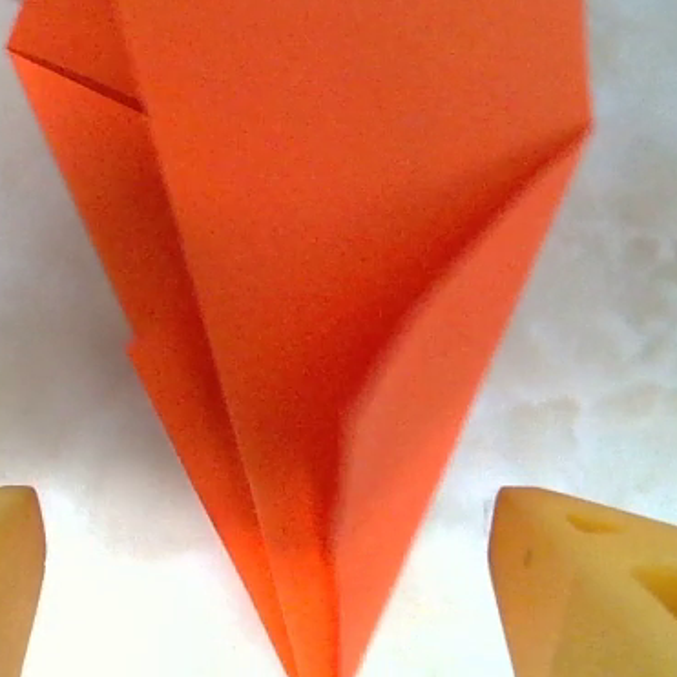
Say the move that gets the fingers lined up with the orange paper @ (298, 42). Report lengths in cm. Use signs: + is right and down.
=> 0.5, -5.3
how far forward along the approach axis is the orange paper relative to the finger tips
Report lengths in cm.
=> 4.4
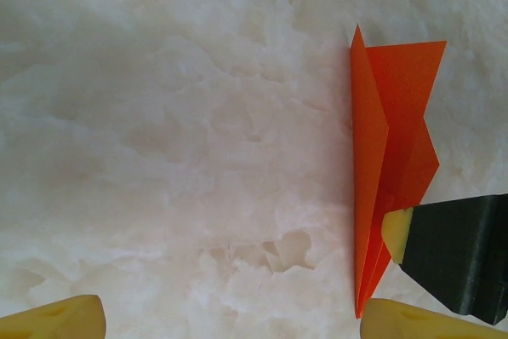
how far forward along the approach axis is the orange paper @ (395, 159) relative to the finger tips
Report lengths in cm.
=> 18.1
